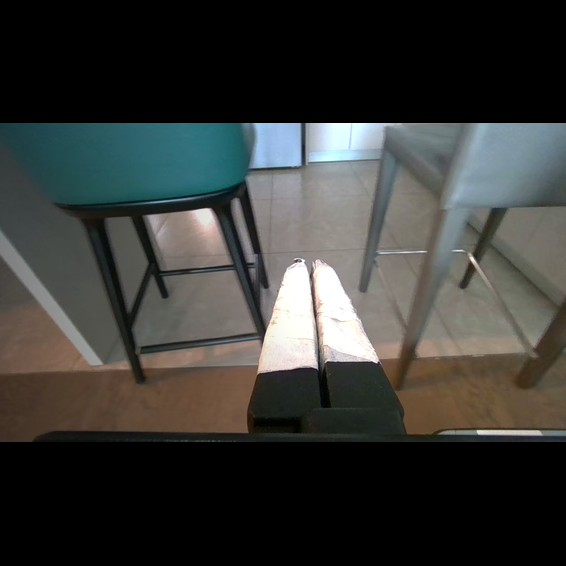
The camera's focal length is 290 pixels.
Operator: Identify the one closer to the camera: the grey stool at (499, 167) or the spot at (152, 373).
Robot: grey stool at (499, 167)
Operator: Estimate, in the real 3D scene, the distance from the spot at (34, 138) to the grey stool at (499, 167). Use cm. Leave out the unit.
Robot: 69.0
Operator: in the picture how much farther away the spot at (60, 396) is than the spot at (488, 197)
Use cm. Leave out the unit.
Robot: 37.4
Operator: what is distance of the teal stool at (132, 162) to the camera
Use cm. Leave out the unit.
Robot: 45.0
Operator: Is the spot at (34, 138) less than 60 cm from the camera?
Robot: Yes
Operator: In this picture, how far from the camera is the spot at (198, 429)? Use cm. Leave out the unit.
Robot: 76.0
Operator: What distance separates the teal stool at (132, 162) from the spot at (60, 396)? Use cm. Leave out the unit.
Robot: 77.5
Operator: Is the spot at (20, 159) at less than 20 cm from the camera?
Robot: No
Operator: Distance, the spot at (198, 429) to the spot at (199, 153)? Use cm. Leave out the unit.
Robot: 67.3
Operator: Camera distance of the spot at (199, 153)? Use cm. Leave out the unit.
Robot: 46.0
